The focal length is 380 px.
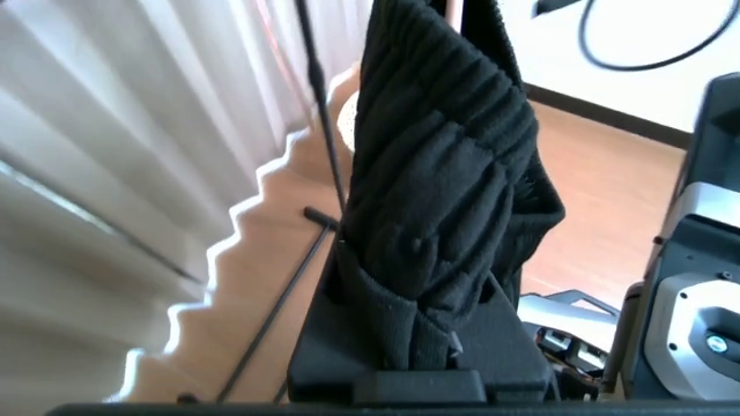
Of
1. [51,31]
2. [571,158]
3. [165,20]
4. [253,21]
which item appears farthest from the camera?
[571,158]

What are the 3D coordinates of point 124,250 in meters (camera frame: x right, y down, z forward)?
(-0.631, 0.110, 0.979)

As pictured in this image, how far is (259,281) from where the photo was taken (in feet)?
4.634

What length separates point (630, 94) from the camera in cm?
152.4

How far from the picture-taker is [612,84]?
1.530 m

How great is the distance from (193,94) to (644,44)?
5.093 feet

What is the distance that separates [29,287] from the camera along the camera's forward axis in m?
0.816

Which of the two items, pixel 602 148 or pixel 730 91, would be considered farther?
pixel 602 148

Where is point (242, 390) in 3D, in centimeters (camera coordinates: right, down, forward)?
(-40.7, 60.2, 123.8)

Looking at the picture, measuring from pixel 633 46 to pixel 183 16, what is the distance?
151.7cm

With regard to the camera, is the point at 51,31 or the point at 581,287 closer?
the point at 51,31

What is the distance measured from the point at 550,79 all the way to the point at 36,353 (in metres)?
2.000

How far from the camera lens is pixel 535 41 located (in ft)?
5.034

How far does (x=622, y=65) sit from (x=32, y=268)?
196.9cm

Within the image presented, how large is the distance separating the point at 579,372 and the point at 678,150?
111.0 cm

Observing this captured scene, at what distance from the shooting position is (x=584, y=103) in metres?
1.632

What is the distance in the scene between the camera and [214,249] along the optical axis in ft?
4.803

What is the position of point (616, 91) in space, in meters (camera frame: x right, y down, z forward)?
(1.043, -0.484, 1.542)

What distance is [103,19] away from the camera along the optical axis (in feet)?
2.467

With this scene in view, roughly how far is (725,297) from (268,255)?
1.306m

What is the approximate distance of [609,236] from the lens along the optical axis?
140.8cm

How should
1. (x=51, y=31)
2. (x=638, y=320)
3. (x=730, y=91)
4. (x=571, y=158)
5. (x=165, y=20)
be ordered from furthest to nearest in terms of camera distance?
1. (x=571, y=158)
2. (x=165, y=20)
3. (x=51, y=31)
4. (x=730, y=91)
5. (x=638, y=320)
